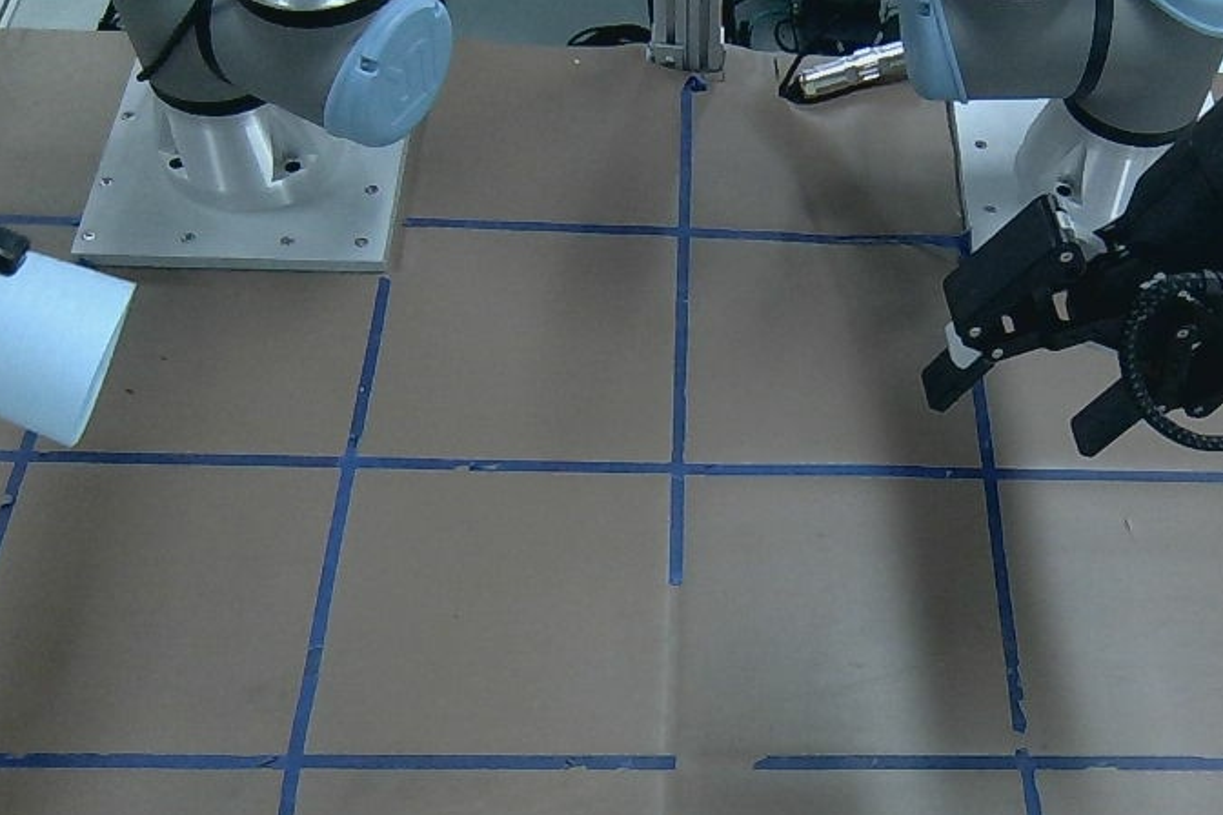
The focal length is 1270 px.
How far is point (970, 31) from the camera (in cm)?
92.7
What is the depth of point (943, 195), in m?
1.125
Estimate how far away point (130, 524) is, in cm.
92.5
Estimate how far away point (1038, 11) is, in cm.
91.5
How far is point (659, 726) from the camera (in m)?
0.862
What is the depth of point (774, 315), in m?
1.049
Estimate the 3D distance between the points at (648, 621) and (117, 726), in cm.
35.9
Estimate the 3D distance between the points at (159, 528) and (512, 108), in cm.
50.4
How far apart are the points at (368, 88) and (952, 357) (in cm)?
55.6
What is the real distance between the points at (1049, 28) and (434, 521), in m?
0.580
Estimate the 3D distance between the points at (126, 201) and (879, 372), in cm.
64.6
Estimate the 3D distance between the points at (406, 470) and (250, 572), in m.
0.134
